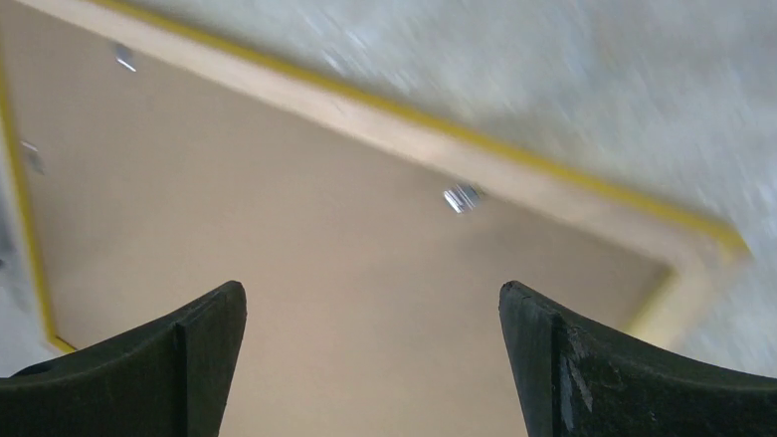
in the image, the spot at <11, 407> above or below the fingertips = Below.
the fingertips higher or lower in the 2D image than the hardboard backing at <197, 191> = Lower.
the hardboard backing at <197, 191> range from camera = 27.1 cm.
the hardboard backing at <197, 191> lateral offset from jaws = Left: 11.1 cm.
